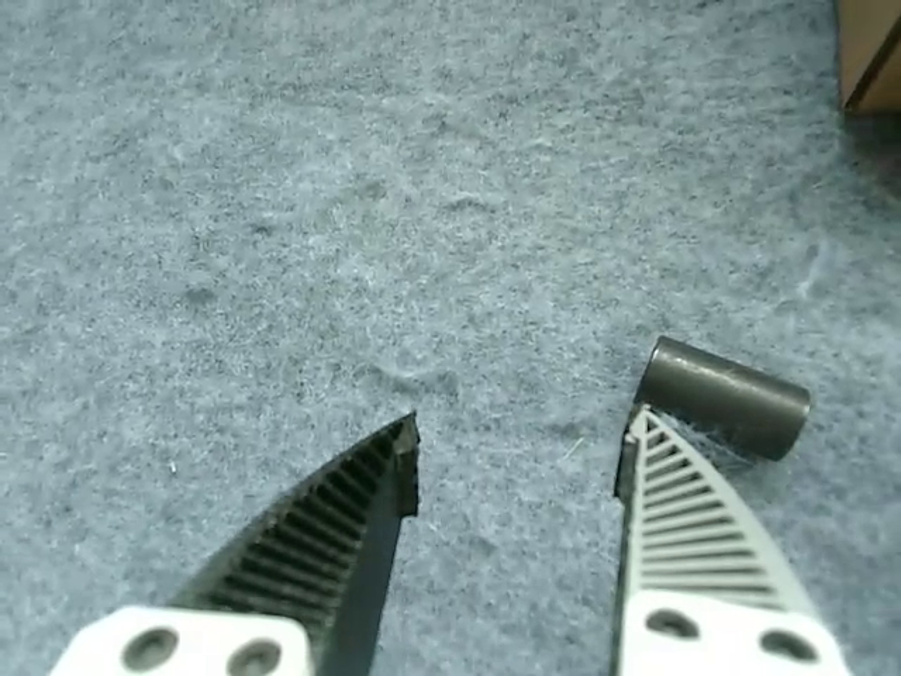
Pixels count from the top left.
Q1. I'm about to grab the lone sleeve at pixel (724, 397). How wide is it?
A1. 18 mm

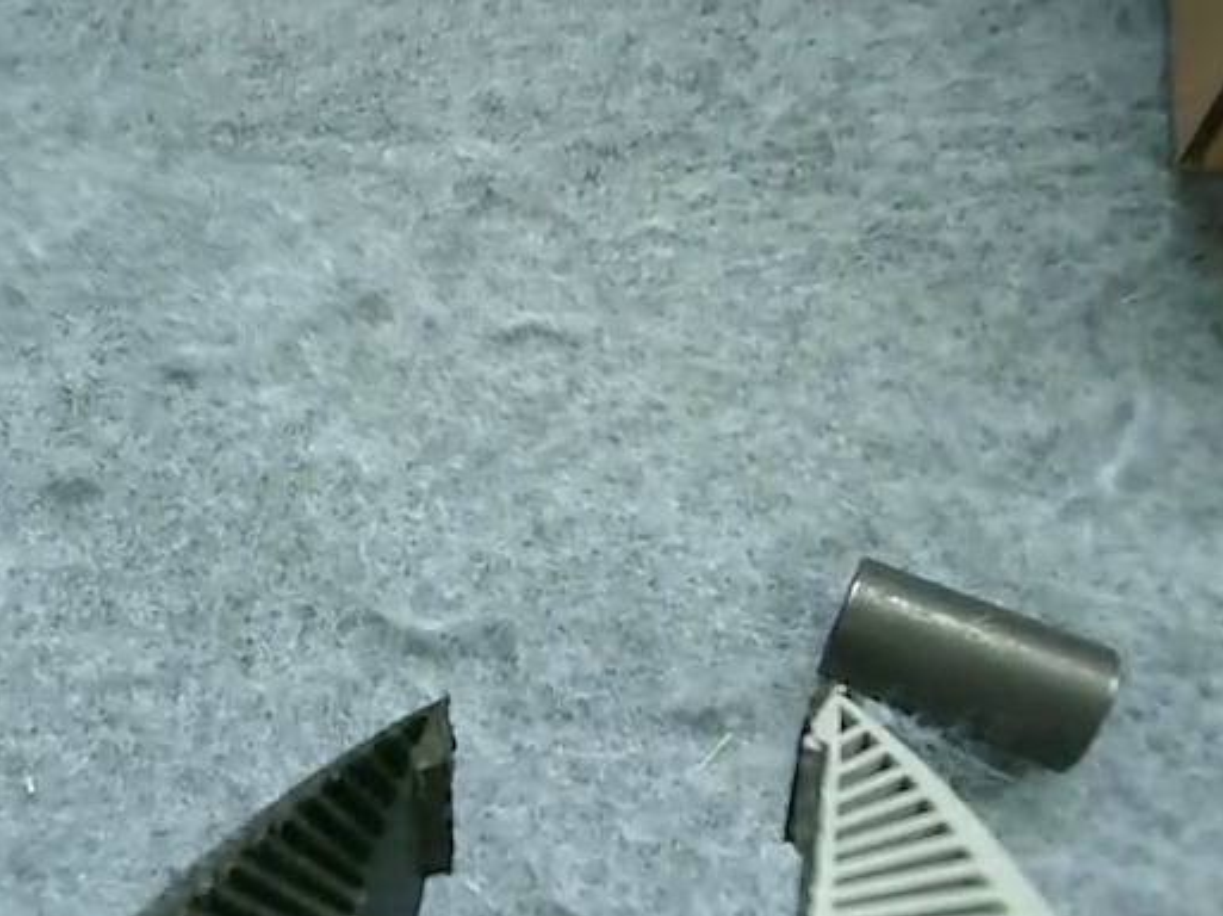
Q2. I'm about to grab the lone dark sleeve at pixel (966, 666). How wide is it?
A2. 17 mm

